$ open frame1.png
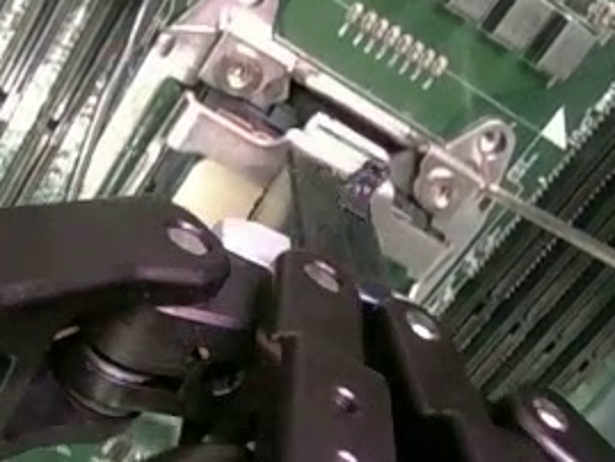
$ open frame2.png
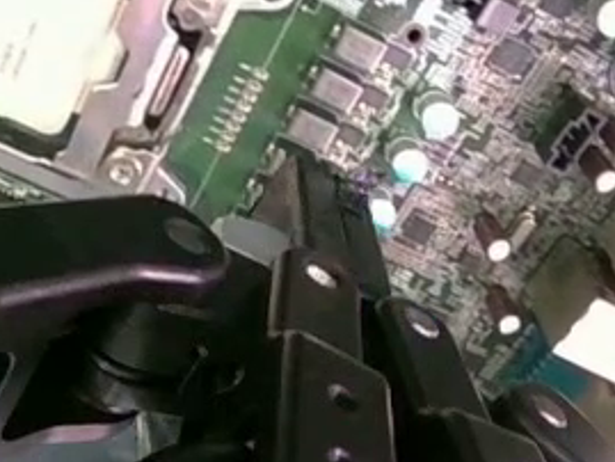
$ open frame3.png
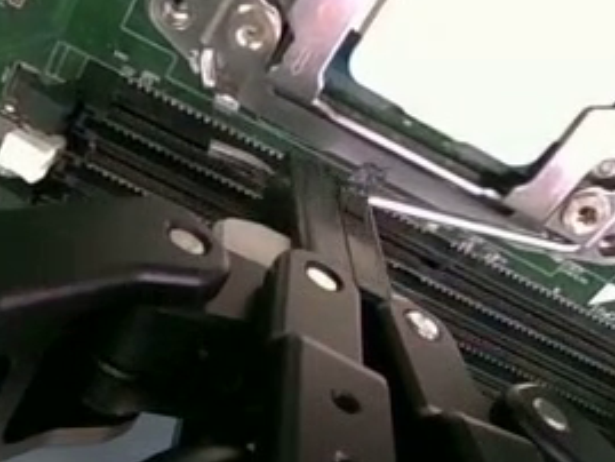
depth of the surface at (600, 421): 0.20 metres
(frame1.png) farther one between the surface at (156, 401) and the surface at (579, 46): the surface at (579, 46)
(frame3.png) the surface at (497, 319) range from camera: 0.19 metres
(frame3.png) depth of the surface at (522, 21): 0.15 metres
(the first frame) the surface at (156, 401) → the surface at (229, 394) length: 0.01 metres
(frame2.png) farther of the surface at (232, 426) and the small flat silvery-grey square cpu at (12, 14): the small flat silvery-grey square cpu at (12, 14)
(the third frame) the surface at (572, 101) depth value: 0.16 metres
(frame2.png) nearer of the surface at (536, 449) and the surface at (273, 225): the surface at (536, 449)
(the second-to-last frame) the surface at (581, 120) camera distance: 0.20 metres
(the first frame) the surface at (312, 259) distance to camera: 0.13 metres
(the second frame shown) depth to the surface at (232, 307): 0.11 metres
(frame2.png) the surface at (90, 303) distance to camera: 0.10 metres
